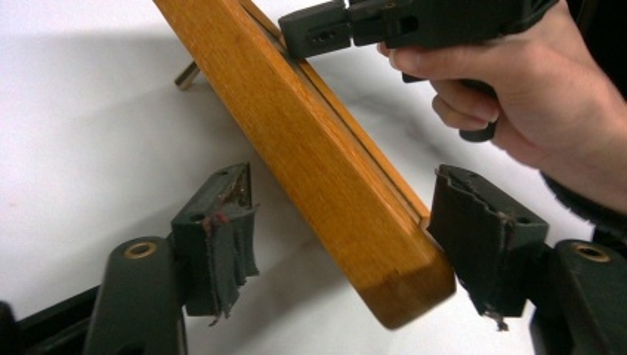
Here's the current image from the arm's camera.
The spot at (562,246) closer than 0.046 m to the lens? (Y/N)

N

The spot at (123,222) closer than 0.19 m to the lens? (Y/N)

Y

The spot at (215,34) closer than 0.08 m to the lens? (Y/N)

N

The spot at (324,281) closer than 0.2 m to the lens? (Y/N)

Y

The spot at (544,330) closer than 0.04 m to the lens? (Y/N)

N

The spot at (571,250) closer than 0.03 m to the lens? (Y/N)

N

